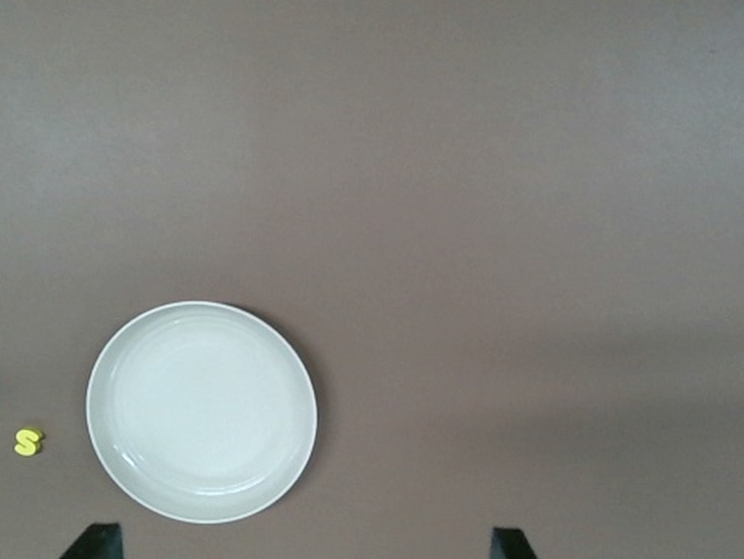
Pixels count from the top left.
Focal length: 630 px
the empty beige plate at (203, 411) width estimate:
0.199 m
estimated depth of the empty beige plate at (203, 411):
0.552 m
